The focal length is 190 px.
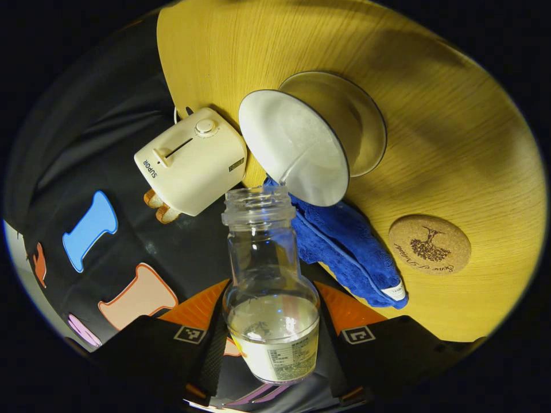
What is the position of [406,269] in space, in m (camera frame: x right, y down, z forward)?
(0.176, 0.096, 0.187)

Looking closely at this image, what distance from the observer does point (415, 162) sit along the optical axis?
9.8 centimetres

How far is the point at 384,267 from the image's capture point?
195mm

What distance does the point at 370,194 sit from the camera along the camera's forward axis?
0.520 ft

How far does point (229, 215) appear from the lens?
0.295 ft

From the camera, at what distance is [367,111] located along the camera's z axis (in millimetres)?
90

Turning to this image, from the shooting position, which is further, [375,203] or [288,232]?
[375,203]

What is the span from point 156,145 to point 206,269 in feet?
0.999

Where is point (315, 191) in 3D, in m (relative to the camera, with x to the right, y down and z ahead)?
(0.027, -0.011, 0.122)

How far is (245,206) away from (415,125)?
0.117m

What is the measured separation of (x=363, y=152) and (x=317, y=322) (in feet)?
0.410

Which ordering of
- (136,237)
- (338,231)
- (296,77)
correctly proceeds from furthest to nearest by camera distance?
(136,237)
(338,231)
(296,77)

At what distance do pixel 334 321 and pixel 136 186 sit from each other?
0.520m

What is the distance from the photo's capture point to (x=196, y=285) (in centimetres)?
34.8

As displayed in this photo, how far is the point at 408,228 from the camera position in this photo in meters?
0.141

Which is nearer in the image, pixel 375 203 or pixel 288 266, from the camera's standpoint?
pixel 288 266

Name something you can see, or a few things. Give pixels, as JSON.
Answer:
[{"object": "cork coaster", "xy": [429, 251]}]

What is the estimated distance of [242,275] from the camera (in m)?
0.092
